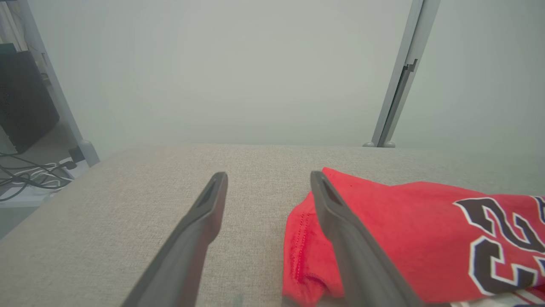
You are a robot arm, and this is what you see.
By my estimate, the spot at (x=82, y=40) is 53 cm from the camera.
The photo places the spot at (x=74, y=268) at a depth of 18 cm.
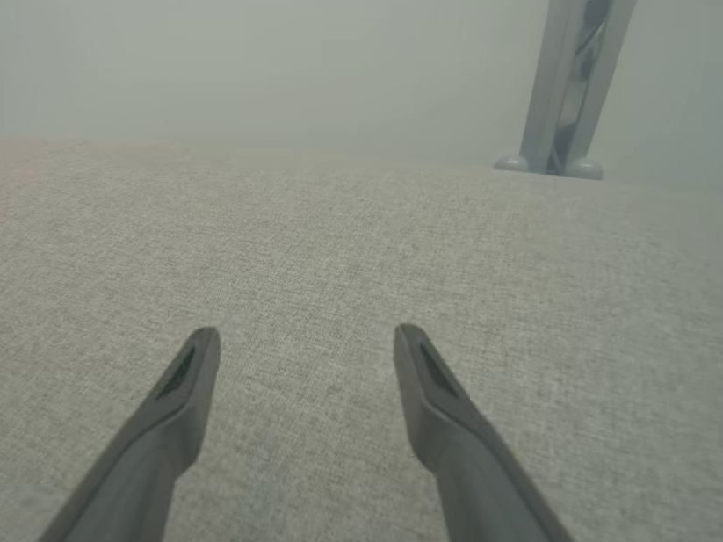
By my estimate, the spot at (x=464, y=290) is 17 cm from the camera.
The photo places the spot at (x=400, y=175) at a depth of 27 cm.
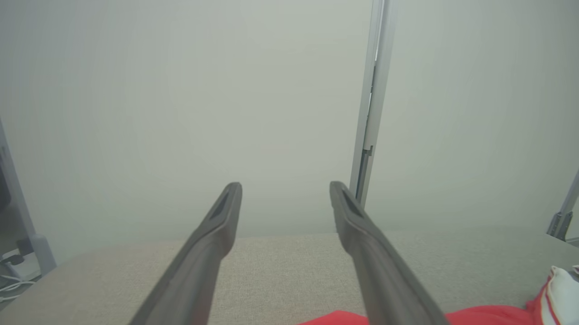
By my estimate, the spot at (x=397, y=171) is 75 cm from the camera.
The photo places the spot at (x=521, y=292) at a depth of 31 cm.
